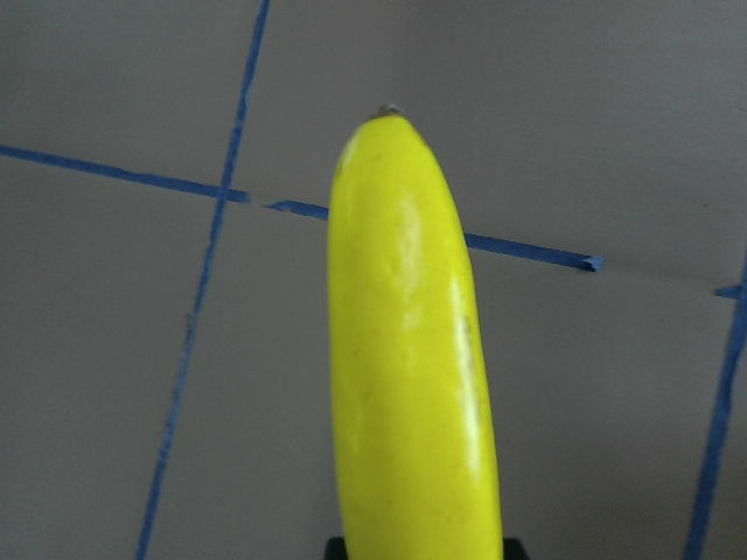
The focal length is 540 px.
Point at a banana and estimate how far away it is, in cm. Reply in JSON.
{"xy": [416, 466], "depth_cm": 11.8}
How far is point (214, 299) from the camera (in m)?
0.466
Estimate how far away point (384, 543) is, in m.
0.118
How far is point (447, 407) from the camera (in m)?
0.121
